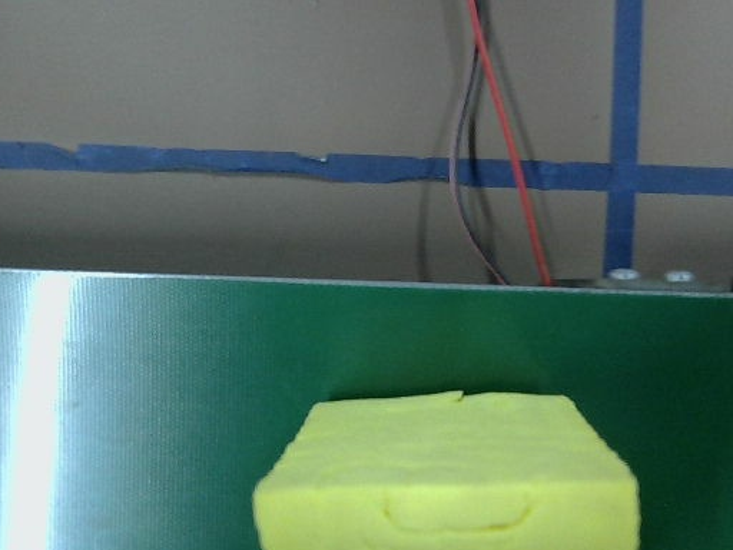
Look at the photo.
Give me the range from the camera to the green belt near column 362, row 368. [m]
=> 0.168
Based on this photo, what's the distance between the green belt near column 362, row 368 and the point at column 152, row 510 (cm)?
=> 6.5
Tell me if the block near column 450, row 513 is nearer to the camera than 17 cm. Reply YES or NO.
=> YES
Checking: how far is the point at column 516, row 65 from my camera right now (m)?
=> 0.240
